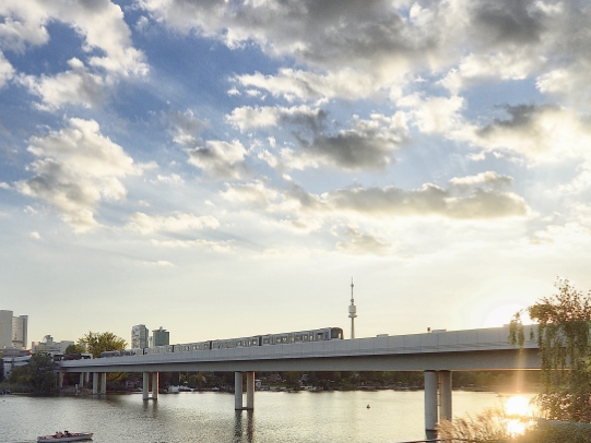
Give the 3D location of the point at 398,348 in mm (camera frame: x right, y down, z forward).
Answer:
(7910, 9831, 58630)

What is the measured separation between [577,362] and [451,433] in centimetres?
1076

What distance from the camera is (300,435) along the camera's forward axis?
2557 inches

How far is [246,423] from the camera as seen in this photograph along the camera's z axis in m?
78.5

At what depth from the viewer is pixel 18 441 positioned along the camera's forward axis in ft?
209

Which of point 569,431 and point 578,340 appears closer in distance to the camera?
point 569,431

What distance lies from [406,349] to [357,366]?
456 inches

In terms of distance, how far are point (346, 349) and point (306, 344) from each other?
7.79 m

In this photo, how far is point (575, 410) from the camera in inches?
1301

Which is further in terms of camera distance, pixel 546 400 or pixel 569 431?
pixel 546 400

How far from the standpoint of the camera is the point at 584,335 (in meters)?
35.1

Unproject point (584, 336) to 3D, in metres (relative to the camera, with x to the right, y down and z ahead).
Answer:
(13.27, 5.29, 35.09)

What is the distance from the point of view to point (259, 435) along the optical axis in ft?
216

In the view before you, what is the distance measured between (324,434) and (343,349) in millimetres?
7599

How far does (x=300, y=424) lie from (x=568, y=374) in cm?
4593

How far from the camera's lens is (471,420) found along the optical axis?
86.6 ft

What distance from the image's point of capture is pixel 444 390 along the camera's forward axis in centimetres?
5903

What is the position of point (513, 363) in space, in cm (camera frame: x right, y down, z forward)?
(1418, 927, 4957)

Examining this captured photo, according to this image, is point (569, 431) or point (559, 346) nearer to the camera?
point (569, 431)

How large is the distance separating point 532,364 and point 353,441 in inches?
713

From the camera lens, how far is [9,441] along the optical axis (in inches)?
2505
